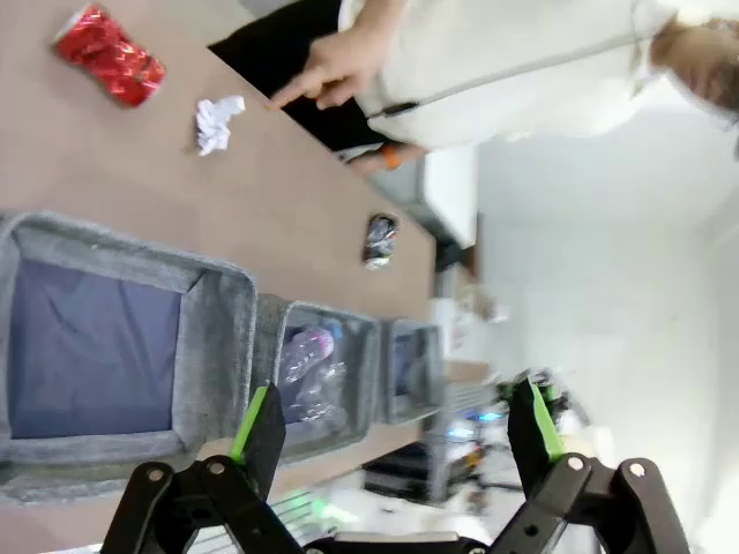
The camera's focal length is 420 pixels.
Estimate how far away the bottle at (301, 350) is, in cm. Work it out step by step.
True size: about 5.1 cm
Opposite edges: (292, 339), (314, 366)
Size in pixels = sqrt((314 - 292)^2 + (366 - 339)^2) = 35 px
Distance = focal length * true size / size in pixels = 420 * 5.1 / 35 = 61.2 cm
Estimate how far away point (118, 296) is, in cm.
37.2
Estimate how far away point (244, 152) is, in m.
0.536
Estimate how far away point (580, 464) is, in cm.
9.1
